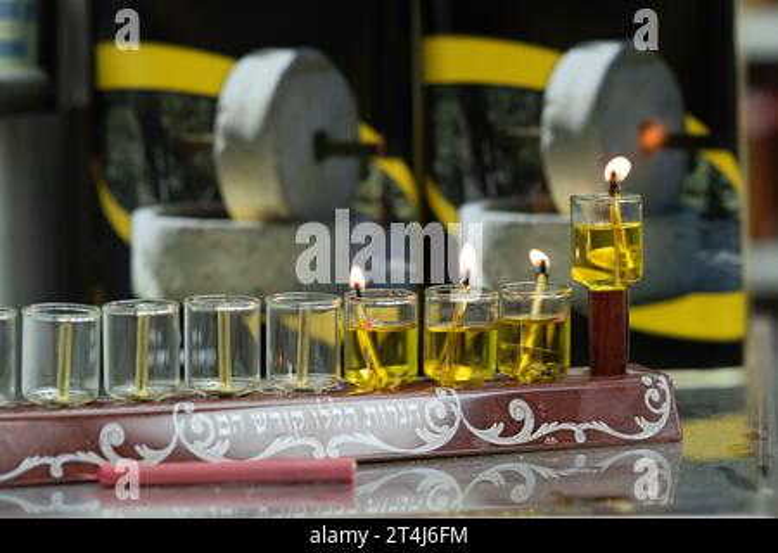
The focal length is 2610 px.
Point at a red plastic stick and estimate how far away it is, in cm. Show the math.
Location: (235, 472)
Edges: (97, 476), (353, 472)
Apparent size = sqrt((353 - 97)^2 + (476 - 472)^2) = 256 px
True size ≈ 7.7 cm
Depth = focal length * true size / apparent size = 2610 * 7.7 / 256 = 78.5 cm
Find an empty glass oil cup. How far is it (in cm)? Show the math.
Location: (61, 355)
Edges: (59, 405), (63, 305)
Apparent size = sqrt((63 - 59)^2 + (405 - 305)^2) = 100 px
True size ≈ 3.1 cm
Depth = focal length * true size / apparent size = 2610 * 3.1 / 100 = 80.9 cm
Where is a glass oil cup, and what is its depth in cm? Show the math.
Location: (381, 339)
Edges: (379, 389), (384, 289)
Apparent size = sqrt((384 - 379)^2 + (389 - 289)^2) = 100 px
True size ≈ 3.1 cm
Depth = focal length * true size / apparent size = 2610 * 3.1 / 100 = 80.9 cm
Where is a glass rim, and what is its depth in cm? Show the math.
Location: (63, 311)
Edges: (23, 311), (99, 313)
Apparent size = sqrt((99 - 23)^2 + (313 - 311)^2) = 76 px
True size ≈ 2.3 cm
Depth = focal length * true size / apparent size = 2610 * 2.3 / 76 = 79.0 cm
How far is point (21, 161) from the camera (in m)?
0.972
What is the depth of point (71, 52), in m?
0.965
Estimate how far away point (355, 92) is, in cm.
92.2
